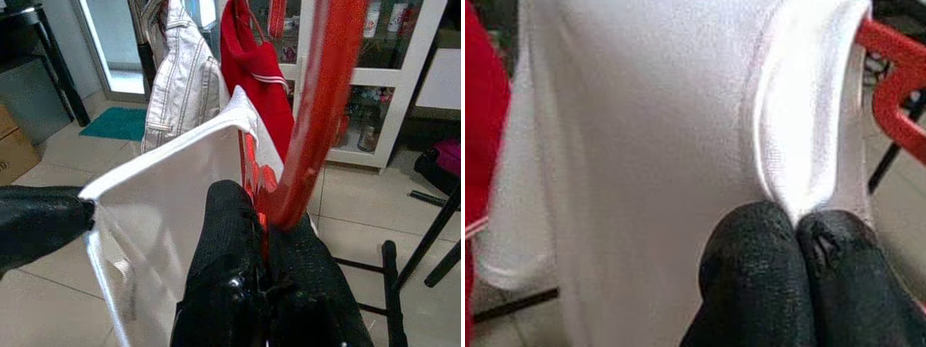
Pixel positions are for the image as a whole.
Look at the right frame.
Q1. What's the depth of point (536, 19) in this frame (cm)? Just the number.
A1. 21.4

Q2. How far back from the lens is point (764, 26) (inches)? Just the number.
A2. 4.4

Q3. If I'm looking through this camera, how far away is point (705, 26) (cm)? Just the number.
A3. 12.1

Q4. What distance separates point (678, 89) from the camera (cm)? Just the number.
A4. 12.1

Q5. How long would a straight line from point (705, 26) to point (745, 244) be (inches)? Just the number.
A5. 2.3

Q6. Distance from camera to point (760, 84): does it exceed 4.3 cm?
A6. yes

